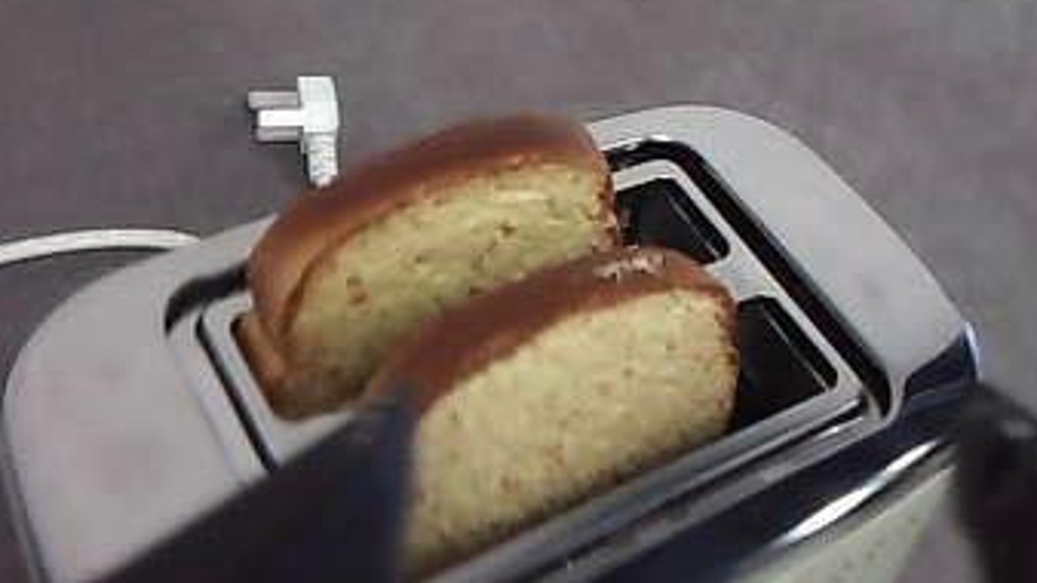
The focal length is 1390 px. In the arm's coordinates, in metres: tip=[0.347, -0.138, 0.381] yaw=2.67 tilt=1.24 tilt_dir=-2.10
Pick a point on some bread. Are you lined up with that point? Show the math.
Bread: pixel (559, 406)
Where the gripper would land if lowered vertically: below the picture
Offset right in the picture ≈ -0.005 m
Offset up in the picture ≈ 0.128 m
Picture right, in the arm's axes = (cos(yaw), sin(yaw)) = (cos(2.67), sin(2.67)) = (-0.891, 0.454)
Picture up, in the arm's axes = (-sin(yaw), cos(yaw)) = (-0.454, -0.891)
Move = offset right · picture right + offset up · picture up = -0.005 · (-0.891, 0.454) + 0.128 · (-0.454, -0.891) = (-0.054, -0.116) m
New position = tip + move = (0.347, -0.138) + (-0.054, -0.116) = (0.293, -0.254) m
Distance to move = √((-0.054)² + (-0.116)²) = 0.128 m
Lined up (within 0.02 m)? 0.128 ≥ 0.02, so no
